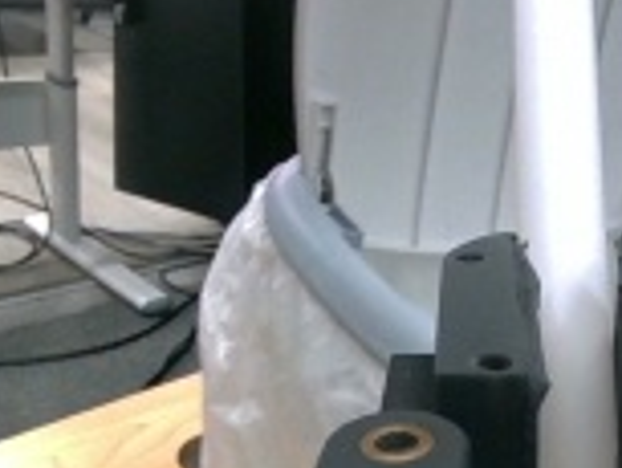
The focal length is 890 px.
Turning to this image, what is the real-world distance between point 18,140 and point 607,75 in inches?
74.69

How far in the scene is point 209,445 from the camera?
0.277 m

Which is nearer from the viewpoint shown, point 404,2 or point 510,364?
point 510,364

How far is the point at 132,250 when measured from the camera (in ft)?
7.265

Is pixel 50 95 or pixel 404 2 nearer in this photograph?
pixel 404 2

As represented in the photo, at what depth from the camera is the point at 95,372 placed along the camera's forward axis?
1.754 meters

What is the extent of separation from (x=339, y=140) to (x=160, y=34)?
5.940 ft

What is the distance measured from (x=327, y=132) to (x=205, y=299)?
6.6cm

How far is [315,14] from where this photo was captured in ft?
0.868

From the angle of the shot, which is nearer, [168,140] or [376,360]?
[376,360]

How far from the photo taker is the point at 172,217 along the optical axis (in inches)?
95.41

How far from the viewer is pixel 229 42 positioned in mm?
1877

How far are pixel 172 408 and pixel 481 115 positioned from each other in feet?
1.196

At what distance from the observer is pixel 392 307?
8.40 inches

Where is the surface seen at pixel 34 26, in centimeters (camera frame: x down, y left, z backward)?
(-68.5, 89.5, -333.9)

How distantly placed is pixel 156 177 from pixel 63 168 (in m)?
0.198

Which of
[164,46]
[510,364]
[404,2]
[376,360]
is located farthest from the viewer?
[164,46]

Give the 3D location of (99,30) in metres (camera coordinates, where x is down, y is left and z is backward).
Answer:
(-0.715, 0.722, -3.491)

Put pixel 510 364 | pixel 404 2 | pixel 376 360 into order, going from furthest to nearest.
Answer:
1. pixel 404 2
2. pixel 376 360
3. pixel 510 364

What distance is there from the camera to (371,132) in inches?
11.32

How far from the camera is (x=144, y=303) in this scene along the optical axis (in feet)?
6.468

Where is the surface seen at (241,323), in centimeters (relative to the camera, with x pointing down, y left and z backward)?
(2.7, 1.9, -27.0)
